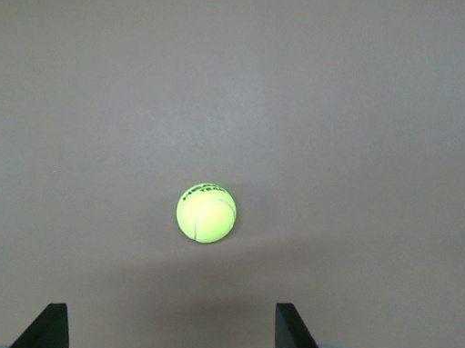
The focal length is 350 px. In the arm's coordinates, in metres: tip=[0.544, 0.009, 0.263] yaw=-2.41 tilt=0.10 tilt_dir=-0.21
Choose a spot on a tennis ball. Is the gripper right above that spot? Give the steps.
Tennis ball: pixel (207, 208)
Spot straight below the gripper: (197, 232)
Error right in the picture ≈ 0.011 m
Error up in the picture ≈ 0.026 m
Picture right, in the arm's axes = (cos(yaw), sin(yaw)) = (cos(-2.41), sin(-2.41)) = (-0.744, -0.668)
Picture up, in the arm's axes = (-sin(yaw), cos(yaw)) = (0.668, -0.744)
Move = error right × picture right + error up × picture up = 0.011 × (-0.744, -0.668) + 0.026 × (0.668, -0.744) = (0.009, -0.027) m
Goal = tip + move = (0.544, 0.009) + (0.009, -0.027) = (0.553, -0.018) m
Distance to move = √(0.009² + (-0.027)²) = 0.028 m
Lined up (within 0.02 m)? 0.028 ≥ 0.02, so no
